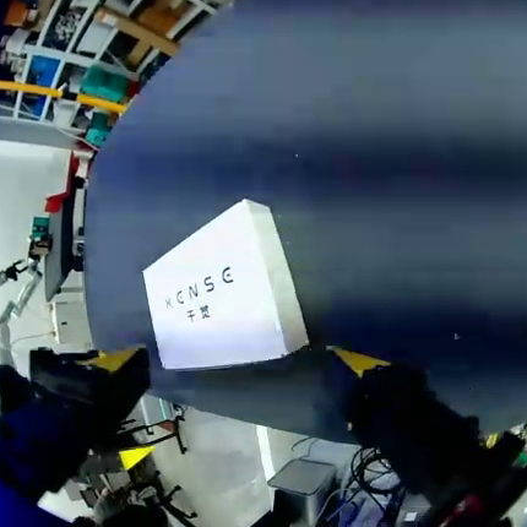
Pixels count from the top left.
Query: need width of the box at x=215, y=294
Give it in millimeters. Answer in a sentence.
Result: The box at x=215, y=294 is roughly 148 millimeters across.
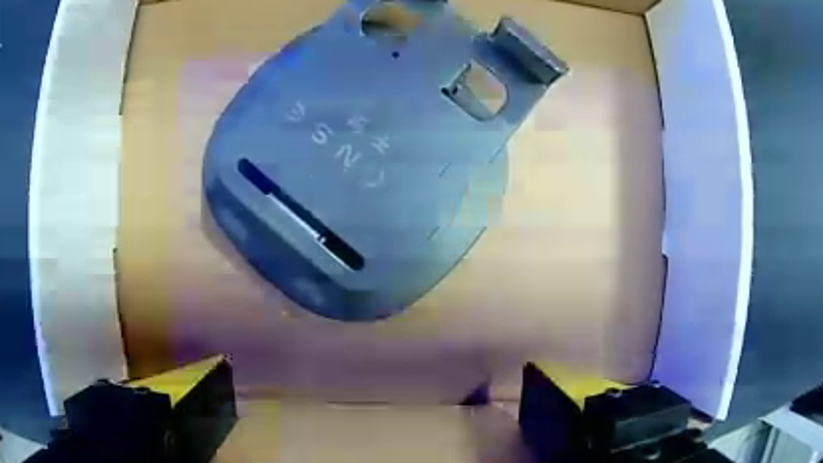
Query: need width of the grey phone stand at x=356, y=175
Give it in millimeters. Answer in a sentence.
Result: The grey phone stand at x=356, y=175 is roughly 69 millimeters across.
